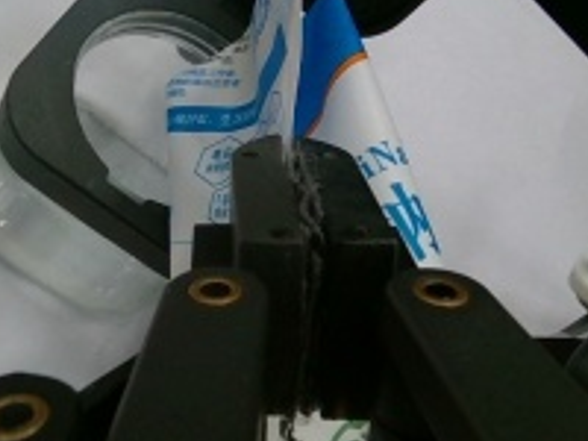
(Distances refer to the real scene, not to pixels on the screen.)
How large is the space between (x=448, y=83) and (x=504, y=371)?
32.6 cm

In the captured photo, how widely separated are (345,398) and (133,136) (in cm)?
17.5

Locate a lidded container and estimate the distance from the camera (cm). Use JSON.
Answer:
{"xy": [72, 163], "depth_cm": 14.1}

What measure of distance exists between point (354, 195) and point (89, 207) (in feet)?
0.243

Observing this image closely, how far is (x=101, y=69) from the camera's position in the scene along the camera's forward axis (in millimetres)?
233

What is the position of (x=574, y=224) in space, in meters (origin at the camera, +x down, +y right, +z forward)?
(0.002, 0.164, 0.396)

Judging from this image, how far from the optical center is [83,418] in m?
0.061

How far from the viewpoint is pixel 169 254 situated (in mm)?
147

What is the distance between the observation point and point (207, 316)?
0.229 ft

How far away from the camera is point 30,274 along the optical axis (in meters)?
0.202

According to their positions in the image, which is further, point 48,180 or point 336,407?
point 48,180

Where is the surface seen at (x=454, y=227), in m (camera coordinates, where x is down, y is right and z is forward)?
(0.003, 0.080, 0.334)

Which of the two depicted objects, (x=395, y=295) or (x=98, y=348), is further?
(x=98, y=348)

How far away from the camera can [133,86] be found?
24.2 cm

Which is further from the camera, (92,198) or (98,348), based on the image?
(98,348)

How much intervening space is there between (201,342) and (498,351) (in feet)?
0.098

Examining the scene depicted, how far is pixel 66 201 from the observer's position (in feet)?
0.480

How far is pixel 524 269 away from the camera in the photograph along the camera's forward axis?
1.170 feet
